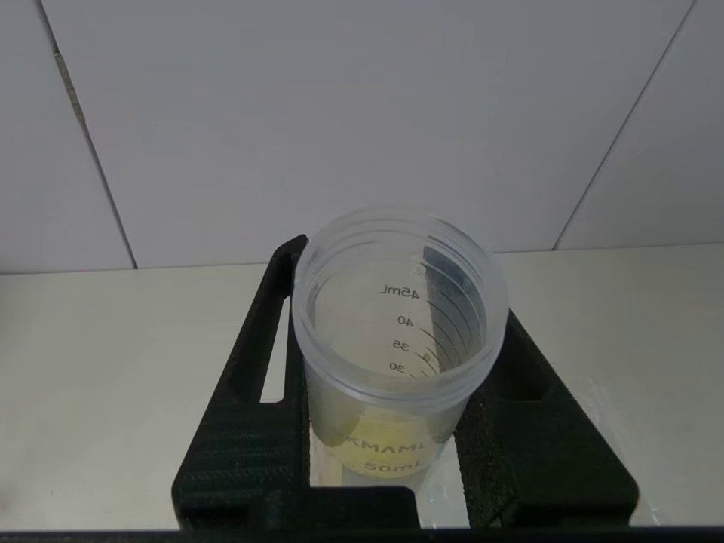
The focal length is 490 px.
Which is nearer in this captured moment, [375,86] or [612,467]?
[612,467]

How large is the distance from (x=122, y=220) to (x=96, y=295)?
3.05 inches

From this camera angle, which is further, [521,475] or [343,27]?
[343,27]

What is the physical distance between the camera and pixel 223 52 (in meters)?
0.287

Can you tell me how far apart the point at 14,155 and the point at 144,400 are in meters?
0.195

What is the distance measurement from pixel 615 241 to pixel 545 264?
0.244ft

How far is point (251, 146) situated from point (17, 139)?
0.155 m

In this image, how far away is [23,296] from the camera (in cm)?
39.4

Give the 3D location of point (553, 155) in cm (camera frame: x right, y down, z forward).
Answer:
(15.0, -9.1, 39.0)

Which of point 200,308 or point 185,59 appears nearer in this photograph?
point 185,59

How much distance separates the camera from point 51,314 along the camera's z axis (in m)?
0.387

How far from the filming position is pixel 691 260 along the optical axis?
50.8 cm

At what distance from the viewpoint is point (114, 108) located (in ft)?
0.994

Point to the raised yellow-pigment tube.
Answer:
(397, 331)

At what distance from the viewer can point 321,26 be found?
28.5cm

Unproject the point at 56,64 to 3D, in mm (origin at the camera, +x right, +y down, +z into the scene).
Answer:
(-183, -124, 277)

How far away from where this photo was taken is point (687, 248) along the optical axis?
1.700ft

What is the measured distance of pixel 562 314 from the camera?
1.463 feet
